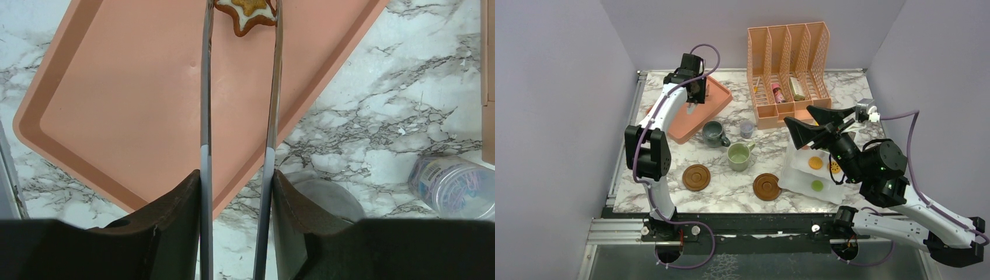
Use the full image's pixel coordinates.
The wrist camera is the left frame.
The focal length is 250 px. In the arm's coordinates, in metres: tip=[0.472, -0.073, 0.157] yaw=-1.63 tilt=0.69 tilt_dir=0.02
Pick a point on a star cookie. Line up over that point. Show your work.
Star cookie: at (245, 12)
Where the gripper would land: (248, 139)
Error right in the image: about 0.001 m
Error up in the image: about 0.106 m
Image right, in the arm's axes = (cos(yaw), sin(yaw)) = (cos(-1.63), sin(-1.63)) = (-0.059, -0.998)
Image up, in the arm's axes = (-sin(yaw), cos(yaw)) = (0.998, -0.059)
Move = error right * image right + error up * image up = 0.001 * (-0.059, -0.998) + 0.106 * (0.998, -0.059) = (0.106, -0.007) m
Target = tip + move = (0.472, -0.073) + (0.106, -0.007) = (0.578, -0.080) m
Length of the move = sqrt(0.106^2 + (-0.007)^2) = 0.106 m
Lined up before moving (within 0.02 m)? 0.106 >= 0.02, so no
